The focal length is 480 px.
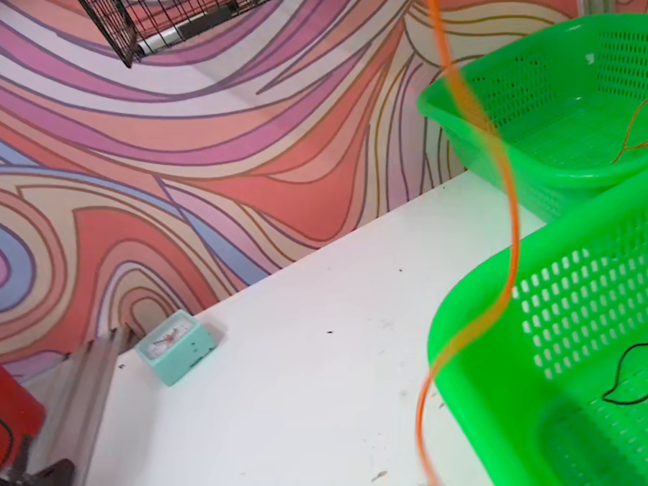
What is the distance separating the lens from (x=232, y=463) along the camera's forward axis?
0.385 m

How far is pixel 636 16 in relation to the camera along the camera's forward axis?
1.669 feet

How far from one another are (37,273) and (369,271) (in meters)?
0.390

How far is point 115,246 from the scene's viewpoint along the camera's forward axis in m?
0.634

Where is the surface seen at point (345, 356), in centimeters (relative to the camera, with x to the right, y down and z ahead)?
(2.1, 9.4, 42.6)

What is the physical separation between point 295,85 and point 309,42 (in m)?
0.049

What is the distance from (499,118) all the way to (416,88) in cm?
11.8

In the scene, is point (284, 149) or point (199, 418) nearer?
point (199, 418)

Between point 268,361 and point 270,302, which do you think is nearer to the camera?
point 268,361

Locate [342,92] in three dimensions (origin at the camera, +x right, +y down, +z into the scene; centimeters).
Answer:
(2.7, -17.4, 61.4)

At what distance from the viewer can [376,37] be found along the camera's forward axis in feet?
1.963

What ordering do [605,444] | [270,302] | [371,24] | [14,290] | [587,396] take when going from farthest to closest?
[14,290] → [371,24] → [270,302] → [587,396] → [605,444]

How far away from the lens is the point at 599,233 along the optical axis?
0.270 meters

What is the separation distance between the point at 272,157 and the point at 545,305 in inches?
16.69

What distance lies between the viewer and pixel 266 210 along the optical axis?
65.1cm

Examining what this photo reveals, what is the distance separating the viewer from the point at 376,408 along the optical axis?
36.0 cm

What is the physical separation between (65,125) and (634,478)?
1.977 ft

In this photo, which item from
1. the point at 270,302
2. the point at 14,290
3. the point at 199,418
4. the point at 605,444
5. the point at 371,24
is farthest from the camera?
the point at 14,290

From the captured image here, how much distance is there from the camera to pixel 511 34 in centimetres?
62.0

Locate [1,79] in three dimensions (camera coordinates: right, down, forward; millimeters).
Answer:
(-311, -150, 554)

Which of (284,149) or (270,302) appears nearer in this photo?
(270,302)

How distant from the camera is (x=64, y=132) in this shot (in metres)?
0.581

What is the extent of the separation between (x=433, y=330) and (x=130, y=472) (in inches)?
12.27
